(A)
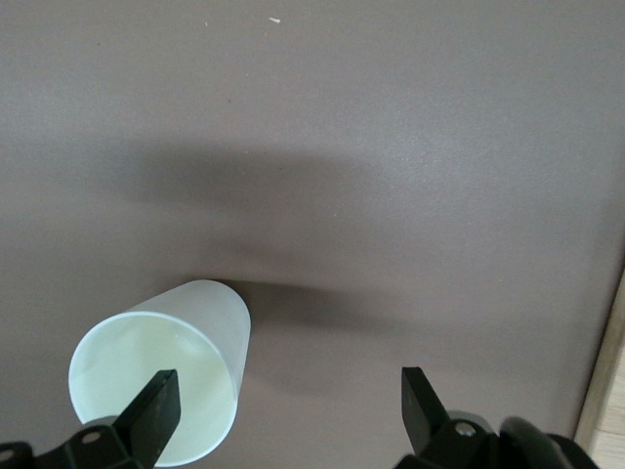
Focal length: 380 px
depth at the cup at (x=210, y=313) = 7in.
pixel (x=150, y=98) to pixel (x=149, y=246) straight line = 4in.
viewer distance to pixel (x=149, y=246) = 9in.
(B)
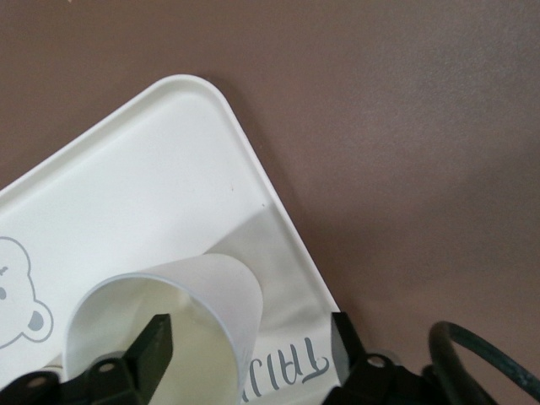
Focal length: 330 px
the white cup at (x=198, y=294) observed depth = 5in.
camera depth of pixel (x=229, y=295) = 6in.
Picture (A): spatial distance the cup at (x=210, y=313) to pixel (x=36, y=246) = 6in.
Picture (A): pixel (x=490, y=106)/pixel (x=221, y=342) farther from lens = Pixel (x=490, y=106).
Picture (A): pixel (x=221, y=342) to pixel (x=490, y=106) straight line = 8in.
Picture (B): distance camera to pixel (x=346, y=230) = 8in.
